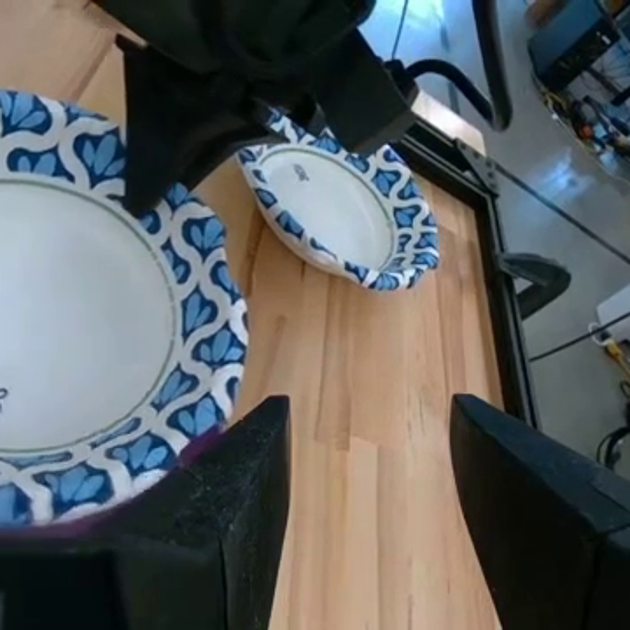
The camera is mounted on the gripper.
The gripper's remaining advance to be level with the plate near (6, 324) is 14.5 cm.
